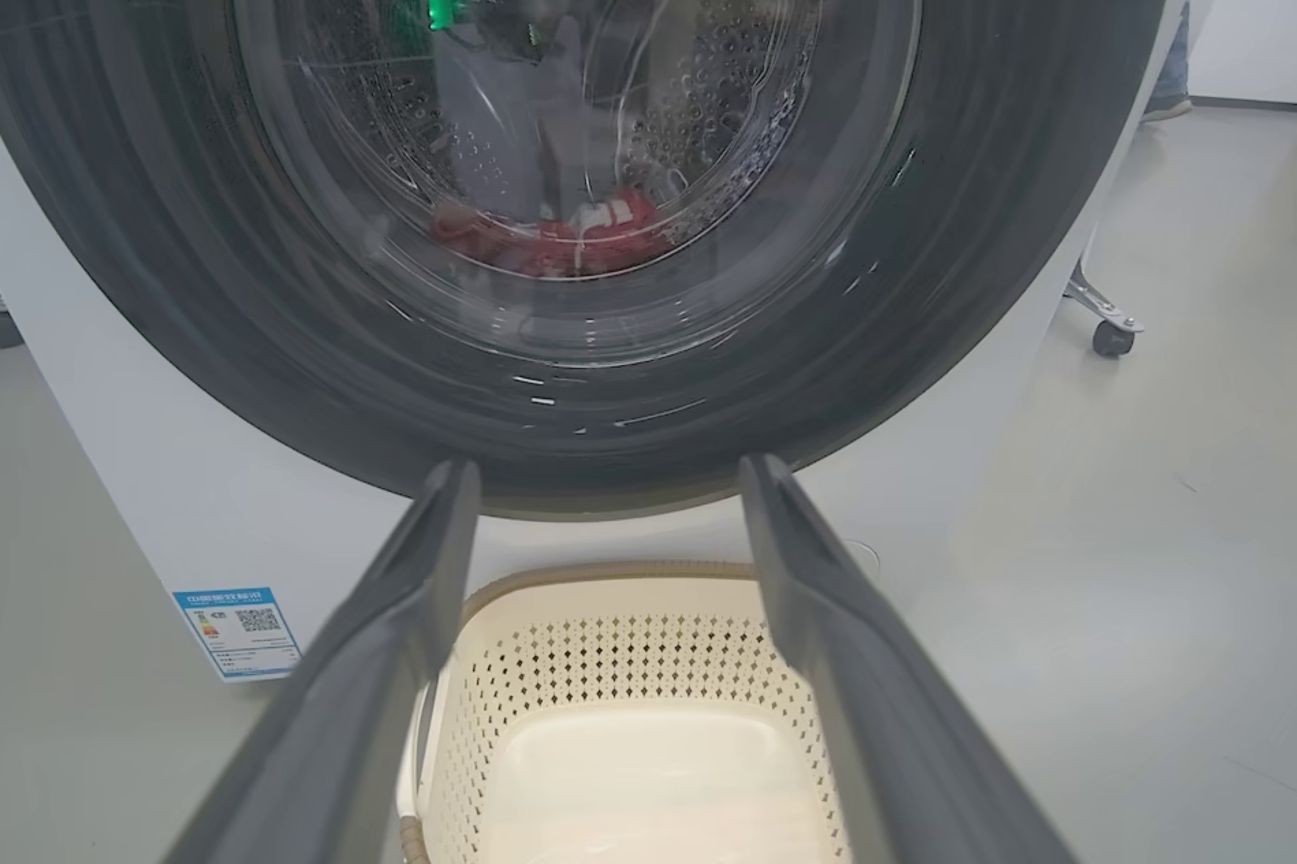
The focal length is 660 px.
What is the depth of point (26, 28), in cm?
21.1
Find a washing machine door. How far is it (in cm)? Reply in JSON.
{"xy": [134, 222], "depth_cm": 26.0}
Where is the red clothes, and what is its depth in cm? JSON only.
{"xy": [578, 244], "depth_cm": 41.6}
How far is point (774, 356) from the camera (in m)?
0.35
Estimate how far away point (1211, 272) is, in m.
1.26
